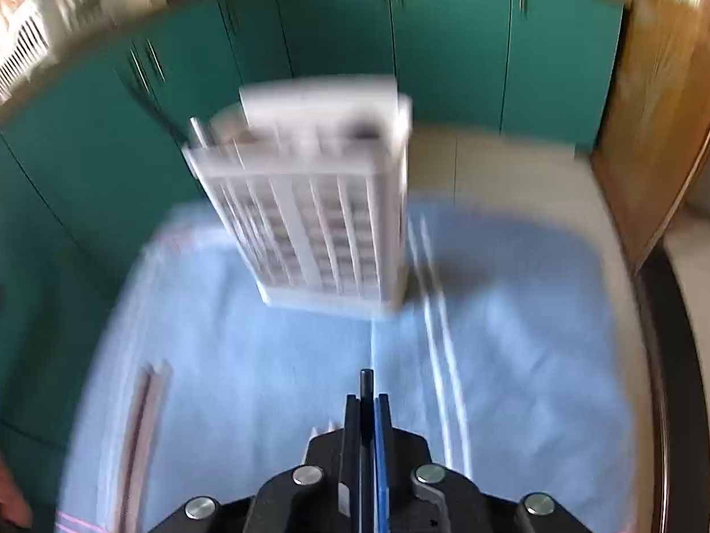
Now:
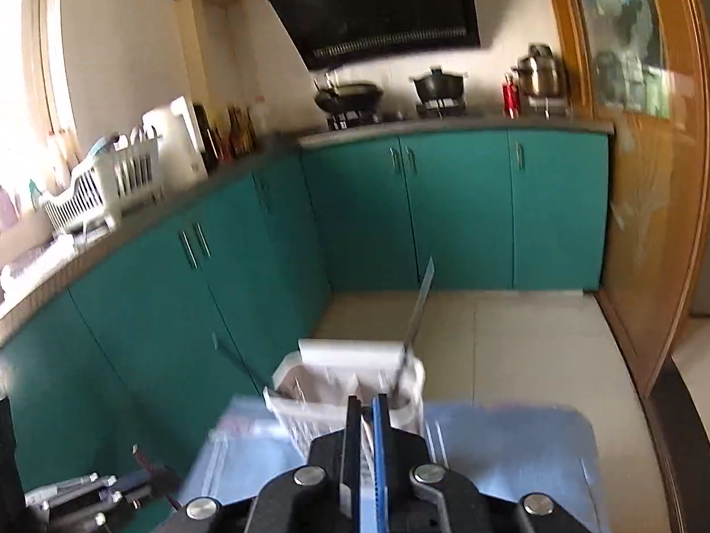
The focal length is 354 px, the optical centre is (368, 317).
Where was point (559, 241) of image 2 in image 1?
[555, 94]
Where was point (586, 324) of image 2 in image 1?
[576, 183]
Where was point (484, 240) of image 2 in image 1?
[473, 79]
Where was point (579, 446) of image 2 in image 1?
[592, 279]
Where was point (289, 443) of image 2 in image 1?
[235, 252]
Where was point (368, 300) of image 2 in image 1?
hidden
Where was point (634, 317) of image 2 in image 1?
[629, 186]
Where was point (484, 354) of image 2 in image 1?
[465, 192]
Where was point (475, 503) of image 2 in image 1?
on the gripper
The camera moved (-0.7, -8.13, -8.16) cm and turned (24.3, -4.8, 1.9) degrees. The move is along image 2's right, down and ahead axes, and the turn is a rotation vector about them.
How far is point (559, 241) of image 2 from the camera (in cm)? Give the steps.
Match in image 1: (555, 94)
Lens distortion: too large to triangulate
Depth ≈ 128.6 cm
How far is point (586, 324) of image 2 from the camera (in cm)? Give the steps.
Match in image 1: (576, 183)
Lens distortion: too large to triangulate
Depth ≈ 125.1 cm
